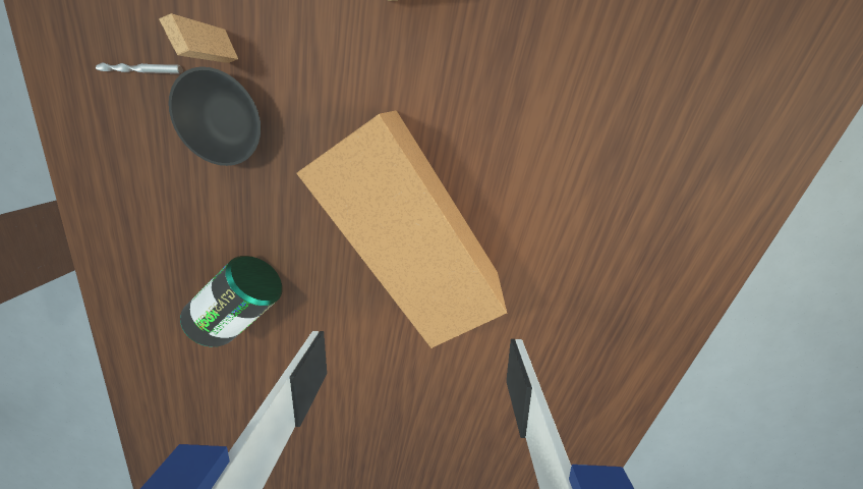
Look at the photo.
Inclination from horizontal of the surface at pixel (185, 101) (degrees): 53°
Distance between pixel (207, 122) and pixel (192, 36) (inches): 4.1 inches
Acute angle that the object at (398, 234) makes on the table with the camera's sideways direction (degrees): 57°
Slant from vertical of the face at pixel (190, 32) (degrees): 0°
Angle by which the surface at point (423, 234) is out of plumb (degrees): 90°
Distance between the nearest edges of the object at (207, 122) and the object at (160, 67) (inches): 0.8 inches
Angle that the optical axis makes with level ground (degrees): 66°
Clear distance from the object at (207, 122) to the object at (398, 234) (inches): 2.7 inches
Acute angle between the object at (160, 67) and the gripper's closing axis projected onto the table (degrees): 1°
